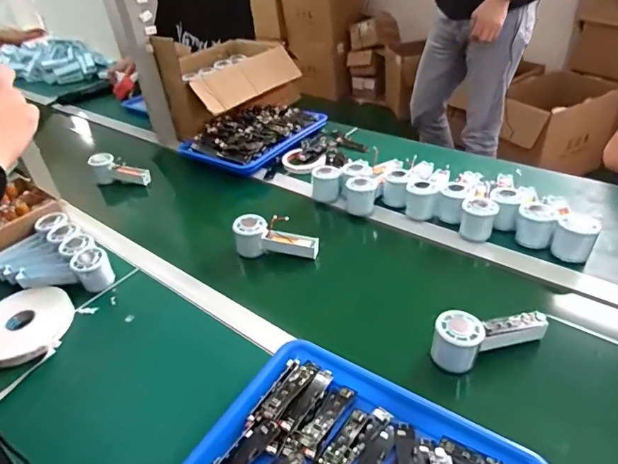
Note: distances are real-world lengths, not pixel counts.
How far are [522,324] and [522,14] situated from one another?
1343 mm

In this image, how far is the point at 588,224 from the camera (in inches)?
27.07

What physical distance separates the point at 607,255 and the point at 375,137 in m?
0.607

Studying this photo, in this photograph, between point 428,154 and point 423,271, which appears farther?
point 428,154

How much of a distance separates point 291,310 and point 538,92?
1.990 metres

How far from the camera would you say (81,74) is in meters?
1.970

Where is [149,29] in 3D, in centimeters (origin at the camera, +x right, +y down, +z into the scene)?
(-39.6, -50.1, 108.8)

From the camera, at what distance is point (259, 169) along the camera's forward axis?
105.2 cm

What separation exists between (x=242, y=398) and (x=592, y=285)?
0.553 meters

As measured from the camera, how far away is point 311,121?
1.175 m

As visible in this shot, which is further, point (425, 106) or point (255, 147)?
point (425, 106)

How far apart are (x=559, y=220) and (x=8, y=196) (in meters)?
1.023

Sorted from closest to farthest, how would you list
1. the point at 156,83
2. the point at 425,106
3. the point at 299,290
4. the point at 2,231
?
the point at 2,231, the point at 299,290, the point at 156,83, the point at 425,106

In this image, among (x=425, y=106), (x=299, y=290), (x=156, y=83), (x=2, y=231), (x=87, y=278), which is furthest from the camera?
(x=425, y=106)

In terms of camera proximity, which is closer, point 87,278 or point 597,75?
point 87,278

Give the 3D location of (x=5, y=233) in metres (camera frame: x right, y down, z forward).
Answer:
(-0.581, 0.002, 0.836)

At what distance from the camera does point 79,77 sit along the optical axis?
78.03 inches

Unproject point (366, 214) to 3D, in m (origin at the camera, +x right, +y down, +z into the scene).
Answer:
(0.114, -0.036, 0.878)

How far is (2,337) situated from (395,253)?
0.707 meters

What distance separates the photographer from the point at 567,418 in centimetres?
140.2

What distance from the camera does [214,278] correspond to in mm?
1472

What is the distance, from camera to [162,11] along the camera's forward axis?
1.697 metres

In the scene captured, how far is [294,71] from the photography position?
138.8 cm
